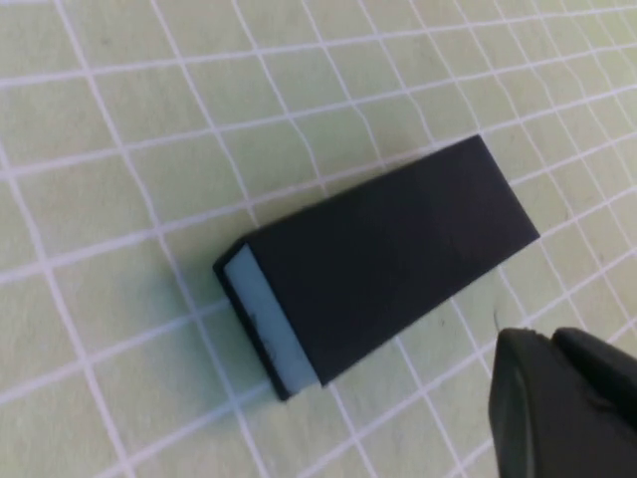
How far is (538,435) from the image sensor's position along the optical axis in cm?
8.3

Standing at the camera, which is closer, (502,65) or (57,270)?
(57,270)

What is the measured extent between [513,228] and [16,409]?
0.787 feet

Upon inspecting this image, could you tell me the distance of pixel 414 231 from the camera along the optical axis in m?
0.284

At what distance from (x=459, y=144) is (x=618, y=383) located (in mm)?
238

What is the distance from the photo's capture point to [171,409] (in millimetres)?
234

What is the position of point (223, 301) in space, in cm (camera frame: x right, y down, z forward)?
(-4.0, 2.4, 26.3)

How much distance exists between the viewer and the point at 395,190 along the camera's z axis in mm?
288

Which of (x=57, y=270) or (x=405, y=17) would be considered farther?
(x=405, y=17)

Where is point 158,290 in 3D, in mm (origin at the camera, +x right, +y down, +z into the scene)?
(-65, 18, 251)

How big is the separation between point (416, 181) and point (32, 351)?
0.611ft

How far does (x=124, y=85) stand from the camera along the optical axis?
0.920 feet

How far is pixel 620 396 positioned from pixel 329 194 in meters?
0.234

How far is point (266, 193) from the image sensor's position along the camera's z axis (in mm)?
296

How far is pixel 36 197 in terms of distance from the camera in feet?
0.794

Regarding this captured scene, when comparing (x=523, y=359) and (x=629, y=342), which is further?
(x=629, y=342)

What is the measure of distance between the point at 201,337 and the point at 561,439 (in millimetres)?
185

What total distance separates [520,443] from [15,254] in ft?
0.659

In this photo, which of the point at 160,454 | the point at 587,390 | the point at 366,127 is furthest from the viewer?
the point at 366,127

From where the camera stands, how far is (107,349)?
0.232m

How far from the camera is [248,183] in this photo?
0.292 meters

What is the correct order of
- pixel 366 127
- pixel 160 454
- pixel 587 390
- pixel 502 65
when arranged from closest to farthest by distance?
pixel 587 390 < pixel 160 454 < pixel 366 127 < pixel 502 65

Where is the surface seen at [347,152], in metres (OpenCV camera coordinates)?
(0.018, -0.052, 0.333)
